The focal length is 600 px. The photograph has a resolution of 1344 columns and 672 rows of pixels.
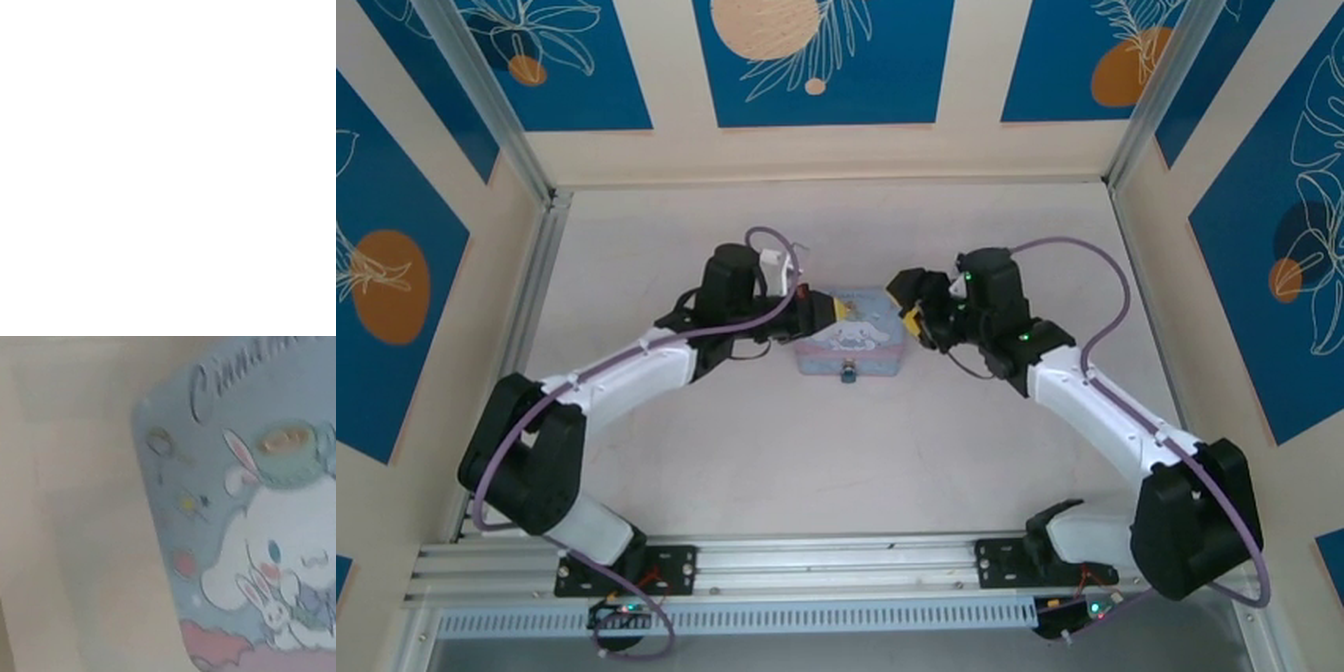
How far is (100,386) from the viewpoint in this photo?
0.455m

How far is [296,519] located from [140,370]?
8.91 inches

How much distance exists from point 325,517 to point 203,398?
2.83 inches

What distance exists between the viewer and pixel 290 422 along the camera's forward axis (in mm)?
210

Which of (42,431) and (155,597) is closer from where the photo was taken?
(155,597)

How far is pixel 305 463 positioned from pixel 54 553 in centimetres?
39.9

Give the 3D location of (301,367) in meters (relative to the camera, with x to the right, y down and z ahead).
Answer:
(0.043, -0.045, 0.202)

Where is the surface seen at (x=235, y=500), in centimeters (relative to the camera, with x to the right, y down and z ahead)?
(2.6, -0.1, 23.8)

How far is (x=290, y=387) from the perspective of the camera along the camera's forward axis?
0.680ft

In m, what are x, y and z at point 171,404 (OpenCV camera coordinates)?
(0.001, -0.043, 0.262)

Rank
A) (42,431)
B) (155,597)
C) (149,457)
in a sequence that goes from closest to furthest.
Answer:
(149,457), (155,597), (42,431)

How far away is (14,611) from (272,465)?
529mm

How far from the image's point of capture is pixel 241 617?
0.806 ft

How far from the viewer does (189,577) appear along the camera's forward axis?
27.0cm

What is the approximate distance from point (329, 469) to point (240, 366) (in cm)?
5.3

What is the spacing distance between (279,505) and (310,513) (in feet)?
0.044

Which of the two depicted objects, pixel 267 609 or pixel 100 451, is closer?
pixel 267 609

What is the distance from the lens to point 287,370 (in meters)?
0.207

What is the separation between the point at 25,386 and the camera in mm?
570

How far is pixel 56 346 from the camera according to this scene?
50.6cm

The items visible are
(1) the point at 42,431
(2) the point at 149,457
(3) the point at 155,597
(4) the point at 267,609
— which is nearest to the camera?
(4) the point at 267,609

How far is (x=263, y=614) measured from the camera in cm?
23.5
